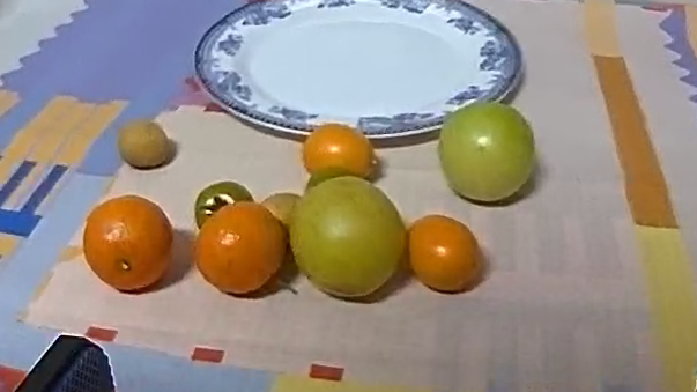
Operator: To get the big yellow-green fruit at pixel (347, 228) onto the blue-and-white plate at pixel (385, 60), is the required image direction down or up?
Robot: up
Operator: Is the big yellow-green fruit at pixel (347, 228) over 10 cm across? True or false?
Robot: false
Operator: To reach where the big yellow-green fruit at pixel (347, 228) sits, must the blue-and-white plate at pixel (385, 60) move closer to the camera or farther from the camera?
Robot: closer
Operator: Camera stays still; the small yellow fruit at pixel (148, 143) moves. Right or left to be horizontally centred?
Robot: right
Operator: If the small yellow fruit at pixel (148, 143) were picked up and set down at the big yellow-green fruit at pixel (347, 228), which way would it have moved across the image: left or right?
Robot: right
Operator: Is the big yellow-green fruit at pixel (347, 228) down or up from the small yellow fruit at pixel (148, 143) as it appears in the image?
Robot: down
